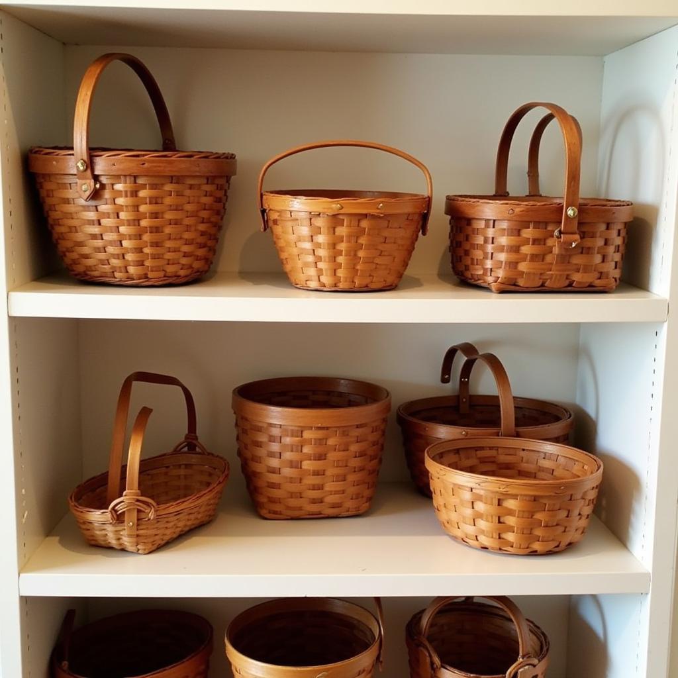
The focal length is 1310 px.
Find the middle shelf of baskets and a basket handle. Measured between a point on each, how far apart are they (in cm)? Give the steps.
Middle shelf of baskets: at (327, 305), depth ≈ 175.6 cm
Basket handle: at (351, 144), depth ≈ 181.8 cm
Gap across the image ≈ 22.8 cm
Depth gap = 181.8 - 175.6 = 6.2 cm
Total distance = sqrt(gap across the image^2 + depth gap^2) = sqrt(22.8^2 + 6.2^2) = 23.6 cm
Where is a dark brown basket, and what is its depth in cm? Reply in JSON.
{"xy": [475, 414], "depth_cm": 212.1}
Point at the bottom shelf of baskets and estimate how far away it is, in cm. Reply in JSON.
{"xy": [328, 559], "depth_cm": 182.8}
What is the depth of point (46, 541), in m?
1.871
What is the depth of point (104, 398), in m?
2.092
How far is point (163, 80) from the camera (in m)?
2.009
